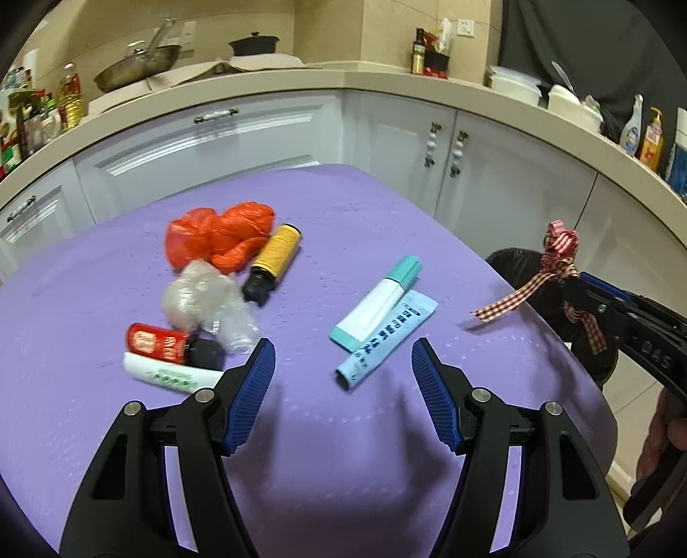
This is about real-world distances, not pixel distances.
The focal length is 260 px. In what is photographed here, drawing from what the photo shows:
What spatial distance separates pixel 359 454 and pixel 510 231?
0.581 meters

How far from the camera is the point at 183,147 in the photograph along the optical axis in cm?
51.7

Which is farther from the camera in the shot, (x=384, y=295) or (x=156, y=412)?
(x=384, y=295)

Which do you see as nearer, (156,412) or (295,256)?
(156,412)

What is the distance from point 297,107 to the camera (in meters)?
0.650

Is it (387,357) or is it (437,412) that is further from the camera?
(387,357)

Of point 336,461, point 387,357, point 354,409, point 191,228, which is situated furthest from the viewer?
point 191,228

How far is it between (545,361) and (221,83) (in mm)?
773

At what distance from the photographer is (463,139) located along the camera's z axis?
0.491 meters

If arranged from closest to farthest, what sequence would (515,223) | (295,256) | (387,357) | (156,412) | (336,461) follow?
(156,412)
(336,461)
(387,357)
(295,256)
(515,223)

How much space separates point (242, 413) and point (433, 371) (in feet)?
0.226

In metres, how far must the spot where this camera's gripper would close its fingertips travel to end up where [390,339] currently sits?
0.036

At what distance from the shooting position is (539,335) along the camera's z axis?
6.79 inches

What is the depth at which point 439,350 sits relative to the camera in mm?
162

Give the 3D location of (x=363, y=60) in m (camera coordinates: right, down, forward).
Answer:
(0.066, -0.782, 0.714)

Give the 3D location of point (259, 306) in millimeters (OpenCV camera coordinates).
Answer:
(-62, 21, 185)

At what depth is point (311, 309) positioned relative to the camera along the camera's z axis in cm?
18.5

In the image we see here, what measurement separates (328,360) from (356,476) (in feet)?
0.237

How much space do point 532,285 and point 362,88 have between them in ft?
2.423

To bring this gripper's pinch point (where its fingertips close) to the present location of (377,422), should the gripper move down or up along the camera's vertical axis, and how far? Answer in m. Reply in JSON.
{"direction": "down", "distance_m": 0.044}

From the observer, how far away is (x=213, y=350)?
136mm

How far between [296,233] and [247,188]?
0.167 m

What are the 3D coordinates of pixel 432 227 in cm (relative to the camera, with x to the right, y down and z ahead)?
(9.5, -5.5, 27.7)

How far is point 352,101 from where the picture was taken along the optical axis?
702 mm

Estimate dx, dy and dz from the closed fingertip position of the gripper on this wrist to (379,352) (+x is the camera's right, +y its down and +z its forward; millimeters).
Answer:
(20, 8, 15)

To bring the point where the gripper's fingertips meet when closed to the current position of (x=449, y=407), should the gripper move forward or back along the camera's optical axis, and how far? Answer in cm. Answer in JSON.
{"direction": "back", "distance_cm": 5.9}

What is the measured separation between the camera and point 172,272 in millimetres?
206
